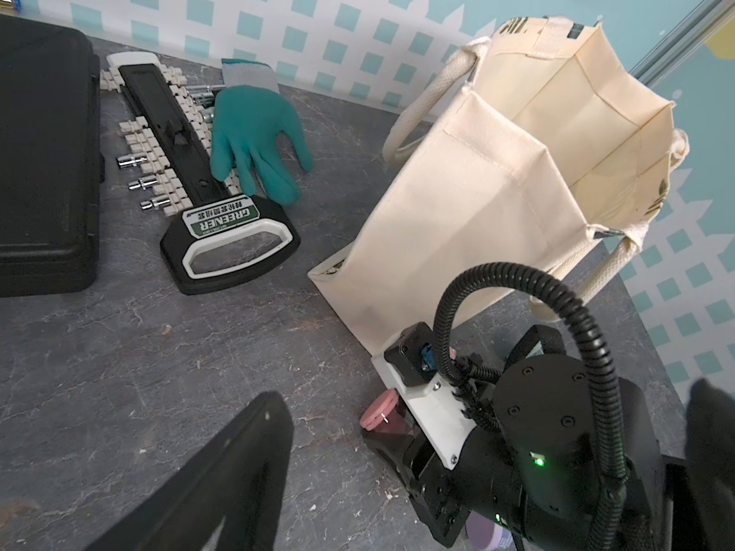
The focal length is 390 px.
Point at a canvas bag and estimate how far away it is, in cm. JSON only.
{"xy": [537, 171], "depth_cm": 23.2}
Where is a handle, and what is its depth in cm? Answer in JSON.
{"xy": [216, 225], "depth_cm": 37.2}
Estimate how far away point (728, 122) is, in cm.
63.7
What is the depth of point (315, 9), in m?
0.496
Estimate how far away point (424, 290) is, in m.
0.313
